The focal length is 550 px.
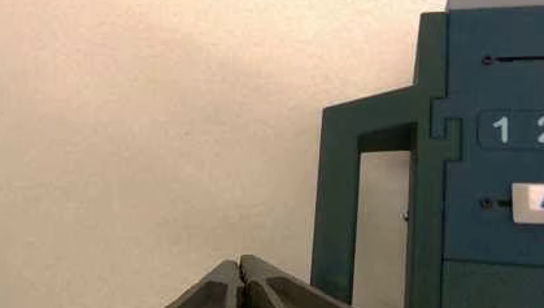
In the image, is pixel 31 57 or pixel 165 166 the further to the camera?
pixel 31 57

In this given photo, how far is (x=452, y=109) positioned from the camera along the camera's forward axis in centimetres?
21.8

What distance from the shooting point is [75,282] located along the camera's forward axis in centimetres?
31.9

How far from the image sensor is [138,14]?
0.360 metres

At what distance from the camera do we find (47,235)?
330 millimetres

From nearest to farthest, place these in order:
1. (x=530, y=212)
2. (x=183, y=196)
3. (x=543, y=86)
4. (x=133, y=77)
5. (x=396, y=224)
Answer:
1. (x=530, y=212)
2. (x=543, y=86)
3. (x=396, y=224)
4. (x=183, y=196)
5. (x=133, y=77)

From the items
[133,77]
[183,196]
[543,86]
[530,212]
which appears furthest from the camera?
[133,77]

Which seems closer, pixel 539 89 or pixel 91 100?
pixel 539 89

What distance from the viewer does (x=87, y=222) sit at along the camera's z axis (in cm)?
32.7

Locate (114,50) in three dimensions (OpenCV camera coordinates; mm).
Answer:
(-104, -68, 357)

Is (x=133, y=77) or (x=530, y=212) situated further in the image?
(x=133, y=77)

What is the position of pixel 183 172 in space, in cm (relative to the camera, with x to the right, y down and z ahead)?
(-5.3, 1.1, 32.5)

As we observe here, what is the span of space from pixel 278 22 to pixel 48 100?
0.159 metres

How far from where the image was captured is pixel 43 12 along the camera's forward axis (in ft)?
1.235

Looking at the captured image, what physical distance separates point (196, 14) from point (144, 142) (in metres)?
0.088

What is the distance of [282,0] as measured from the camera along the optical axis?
1.123ft

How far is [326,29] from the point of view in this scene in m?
0.332

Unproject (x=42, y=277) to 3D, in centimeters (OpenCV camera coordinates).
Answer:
(-14.2, 7.6, 32.3)

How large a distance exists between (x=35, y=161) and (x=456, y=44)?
26.0cm

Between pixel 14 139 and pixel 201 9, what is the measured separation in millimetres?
151

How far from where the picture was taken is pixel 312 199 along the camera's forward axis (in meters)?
0.307

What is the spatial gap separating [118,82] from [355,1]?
0.153m

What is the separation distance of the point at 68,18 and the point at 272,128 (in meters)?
0.168
